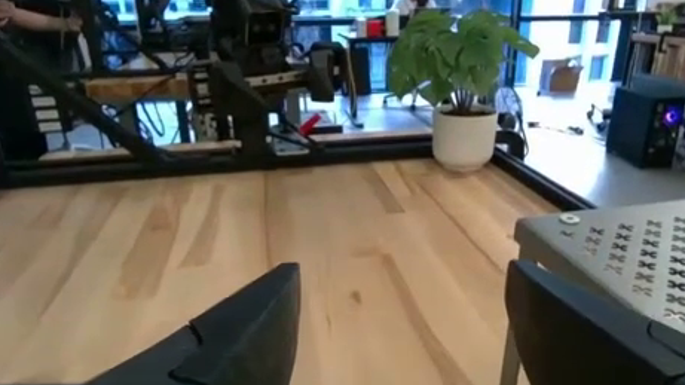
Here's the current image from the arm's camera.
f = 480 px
the spot at (48, 277) distance from viewpoint	466 mm
the spot at (412, 57) compared to the spot at (416, 247), nearer	the spot at (416, 247)
the spot at (528, 6) depth (from camera)	4411 mm
nearest pick (the spot at (351, 17), the spot at (485, 15))	the spot at (485, 15)
the spot at (342, 82) depth (from camera)	589 mm
distance from the spot at (48, 277) to the spot at (412, 57)	488 mm
